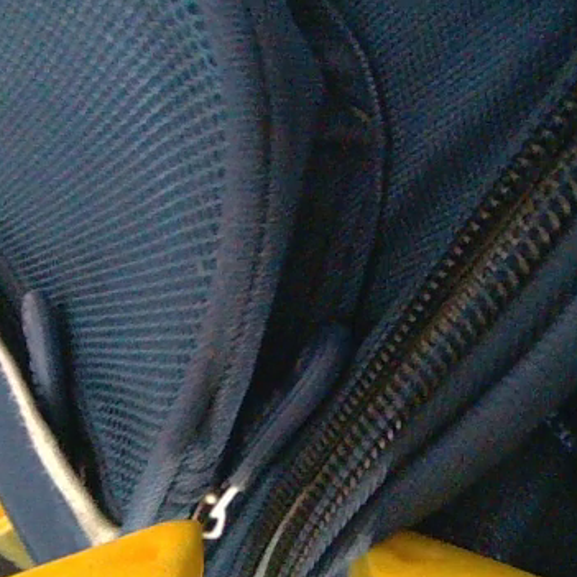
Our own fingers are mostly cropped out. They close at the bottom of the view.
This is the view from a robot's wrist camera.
- Determine the left-right offset of the zipper at x=553, y=176 from the fingertips.
- Approximately 2.8 cm to the right.
- In the gripper frame, where vertically is the zipper at x=553, y=176 compared with the gripper's line of pointing?
- A correction of 5.6 cm up.
